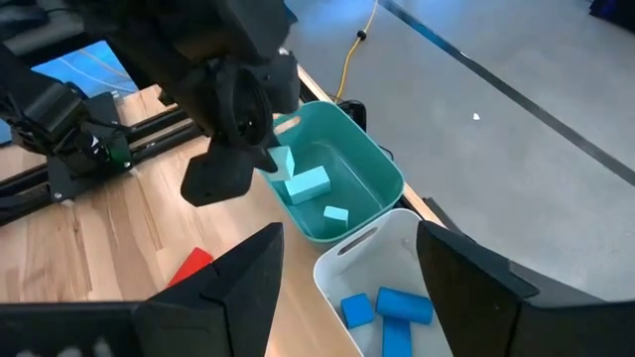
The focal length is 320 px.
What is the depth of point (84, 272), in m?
0.435
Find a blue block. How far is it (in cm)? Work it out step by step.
Pixel: (402, 305)
Edge pixels: (402, 318), (407, 293)
Size in the image = √((407 - 402)² + (318 - 293)²) = 25 px
Real size ≈ 2.9 cm
Distance from the camera = focal length × real size / size in the image = 320 × 2.9 / 25 = 37.1 cm
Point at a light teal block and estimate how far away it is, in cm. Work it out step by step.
Pixel: (310, 183)
Edge pixels: (287, 193), (328, 177)
Size in the image = √((328 - 287)² + (193 - 177)²) = 44 px
Real size ≈ 6.1 cm
Distance from the camera = focal length × real size / size in the image = 320 × 6.1 / 44 = 44.4 cm
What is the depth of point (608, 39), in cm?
196.0
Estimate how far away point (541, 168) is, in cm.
148.8
